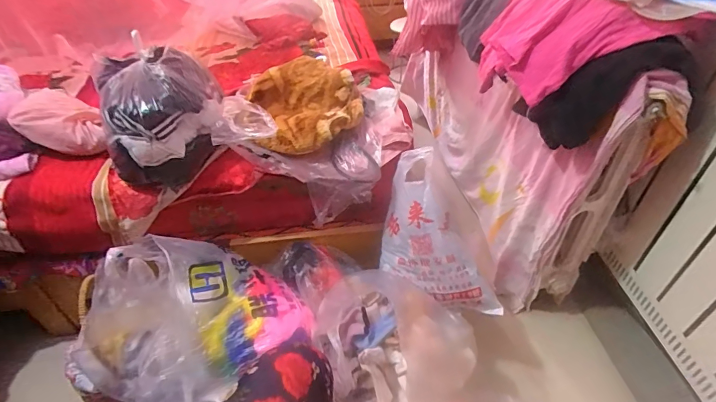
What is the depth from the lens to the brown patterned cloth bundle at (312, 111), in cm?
87.8
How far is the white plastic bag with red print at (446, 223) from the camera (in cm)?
83.0
